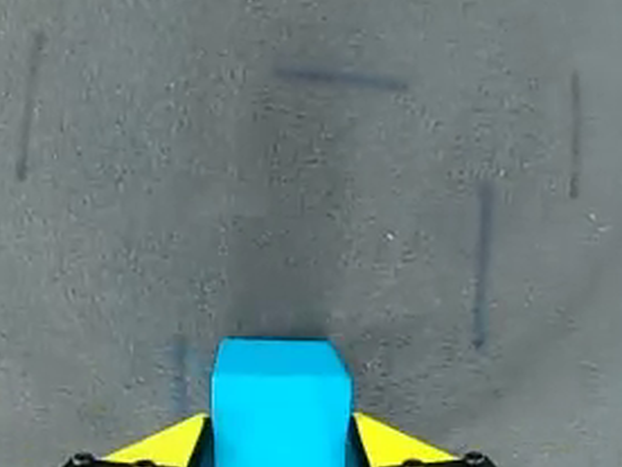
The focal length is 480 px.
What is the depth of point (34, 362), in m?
0.121
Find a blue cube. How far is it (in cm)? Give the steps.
Pixel: (278, 389)
Opposite edges: (212, 416), (348, 416)
Apparent size = 348 - 212 = 136 px
True size ≈ 2.8 cm
Depth = focal length · true size / apparent size = 480 · 2.8 / 136 = 9.9 cm
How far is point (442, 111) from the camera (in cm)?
12.4
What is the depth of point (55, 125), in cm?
11.6
